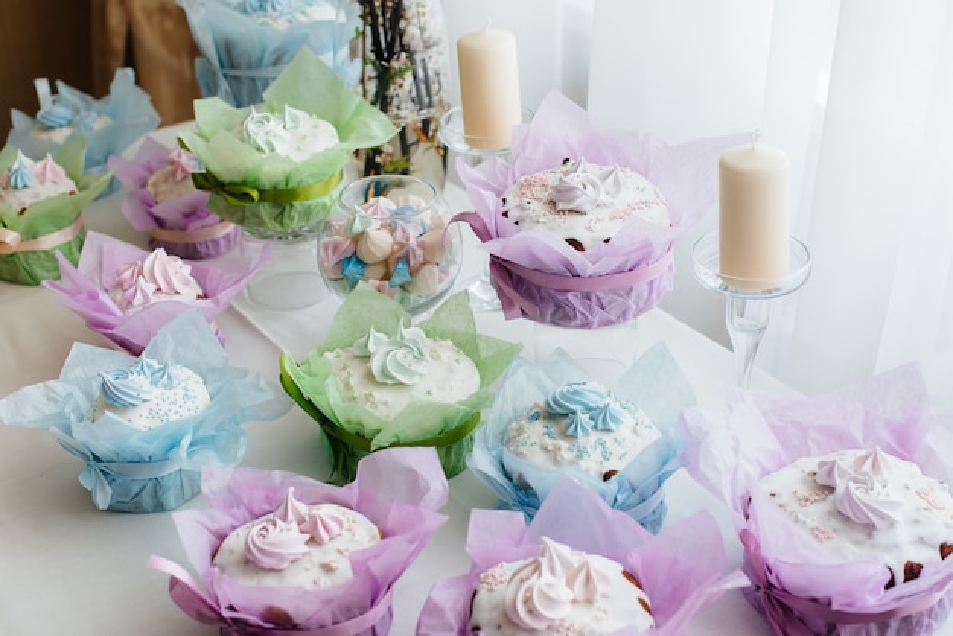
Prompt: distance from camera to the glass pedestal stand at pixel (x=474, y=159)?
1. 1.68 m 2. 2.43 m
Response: 1. 1.68 m

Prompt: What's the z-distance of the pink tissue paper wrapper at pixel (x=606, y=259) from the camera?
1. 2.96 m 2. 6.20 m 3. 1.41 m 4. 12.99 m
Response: 3. 1.41 m

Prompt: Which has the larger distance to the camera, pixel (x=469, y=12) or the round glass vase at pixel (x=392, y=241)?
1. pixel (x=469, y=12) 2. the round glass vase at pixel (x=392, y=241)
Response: 1. pixel (x=469, y=12)

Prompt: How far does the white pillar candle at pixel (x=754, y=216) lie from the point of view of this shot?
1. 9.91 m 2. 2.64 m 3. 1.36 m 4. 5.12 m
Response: 3. 1.36 m

